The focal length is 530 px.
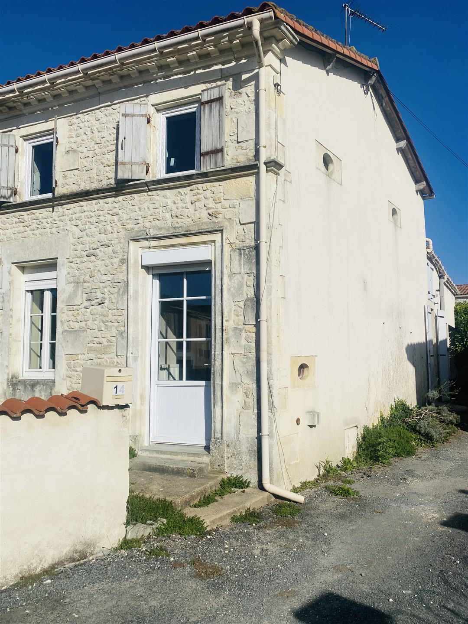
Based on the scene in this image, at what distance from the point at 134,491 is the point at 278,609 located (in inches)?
93.4

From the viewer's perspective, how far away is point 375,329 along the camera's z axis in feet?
31.6

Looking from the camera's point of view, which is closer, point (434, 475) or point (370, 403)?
point (434, 475)

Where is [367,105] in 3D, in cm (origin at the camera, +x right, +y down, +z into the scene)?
(249, -385, 986)

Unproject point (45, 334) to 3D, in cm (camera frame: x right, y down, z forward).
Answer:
(-291, 34, 817)

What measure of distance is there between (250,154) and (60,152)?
324 cm

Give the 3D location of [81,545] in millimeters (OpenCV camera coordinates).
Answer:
(-1246, 1907, 4316)

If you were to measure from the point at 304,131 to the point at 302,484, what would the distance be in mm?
4847

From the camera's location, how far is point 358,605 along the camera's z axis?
146 inches

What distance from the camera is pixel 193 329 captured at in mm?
7039

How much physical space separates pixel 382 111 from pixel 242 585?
9410mm

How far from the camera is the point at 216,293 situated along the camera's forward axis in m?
6.70

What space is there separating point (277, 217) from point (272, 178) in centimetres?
50

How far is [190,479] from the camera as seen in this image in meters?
6.04

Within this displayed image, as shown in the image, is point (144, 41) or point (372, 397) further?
point (372, 397)

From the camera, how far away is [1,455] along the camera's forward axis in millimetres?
3814

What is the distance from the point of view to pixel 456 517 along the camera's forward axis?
5625 mm

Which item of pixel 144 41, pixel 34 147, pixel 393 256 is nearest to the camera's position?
pixel 144 41

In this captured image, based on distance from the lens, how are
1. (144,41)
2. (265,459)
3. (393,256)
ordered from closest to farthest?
(265,459), (144,41), (393,256)

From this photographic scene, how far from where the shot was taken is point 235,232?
6672 millimetres

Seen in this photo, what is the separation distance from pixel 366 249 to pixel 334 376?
2.72 metres

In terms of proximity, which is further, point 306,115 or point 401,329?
point 401,329

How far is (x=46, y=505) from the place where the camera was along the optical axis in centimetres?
408
